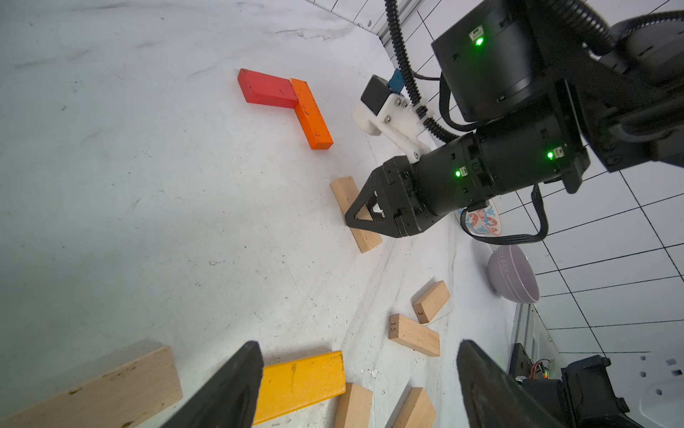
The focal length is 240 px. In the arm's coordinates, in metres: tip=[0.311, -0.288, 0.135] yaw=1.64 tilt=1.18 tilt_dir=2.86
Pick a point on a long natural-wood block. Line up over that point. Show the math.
Long natural-wood block: at (409, 333)
Going straight down, the gripper lands at: (246, 366)
Error right in the image ≈ 0.168 m
Error up in the image ≈ 0.035 m
Image right, in the arm's axes = (cos(yaw), sin(yaw)) = (cos(1.64), sin(1.64)) = (-0.069, 0.998)
Image up, in the arm's axes = (-sin(yaw), cos(yaw)) = (-0.998, -0.069)
Move = error right · image right + error up · image up = 0.168 · (-0.069, 0.998) + 0.035 · (-0.998, -0.069) = (-0.047, 0.165) m
Target = tip + move = (0.311, -0.288) + (-0.047, 0.165) = (0.264, -0.123) m
Length of the move = √((-0.047)² + 0.165²) = 0.172 m
Lined up to begin with (within 0.02 m)? 0.172 ≥ 0.02, so no
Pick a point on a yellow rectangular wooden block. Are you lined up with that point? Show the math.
Yellow rectangular wooden block: at (431, 302)
Going straight down, the gripper lands at: (246, 366)
Error right in the image ≈ 0.220 m
Error up in the image ≈ 0.076 m
Image right, in the arm's axes = (cos(yaw), sin(yaw)) = (cos(1.64), sin(1.64)) = (-0.069, 0.998)
Image up, in the arm's axes = (-sin(yaw), cos(yaw)) = (-0.998, -0.069)
Move = error right · image right + error up · image up = 0.220 · (-0.069, 0.998) + 0.076 · (-0.998, -0.069) = (-0.091, 0.214) m
Target = tip + move = (0.311, -0.288) + (-0.091, 0.214) = (0.220, -0.074) m
Length of the move = √((-0.091)² + 0.214²) = 0.233 m
Lined up (within 0.02 m)? 0.233 ≥ 0.02, so no
